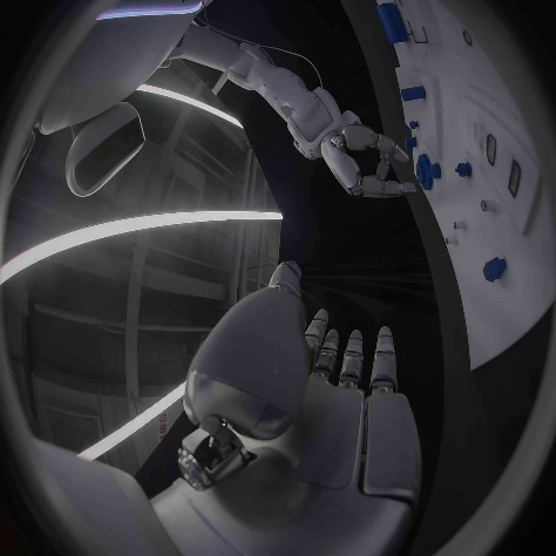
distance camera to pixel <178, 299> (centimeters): 207.8
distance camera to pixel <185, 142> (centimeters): 215.9
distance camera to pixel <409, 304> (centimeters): 63.3
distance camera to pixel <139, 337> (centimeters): 167.8
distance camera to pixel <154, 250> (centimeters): 177.3
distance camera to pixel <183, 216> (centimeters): 132.9
